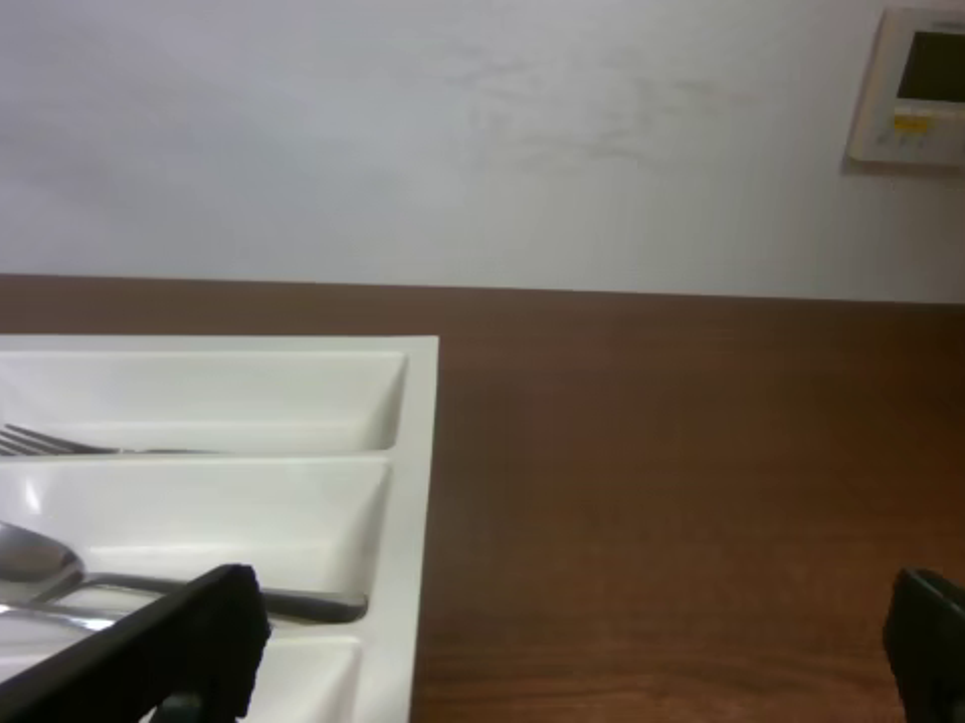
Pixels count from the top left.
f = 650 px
Prompt: Looking at the gripper, is the spoon @ (7, 553) off to its left or its right? Tell me briefly.
Response: The spoon @ (7, 553) lies to the gripper's left.

Prompt: Robot, how far forward along the gripper's pointing direction is the spoon @ (7, 553) from your fingertips in cm? Answer in a sentence.
Response: Along the tool axis, the spoon @ (7, 553) sits beyond the tool tip by 15.3 cm.

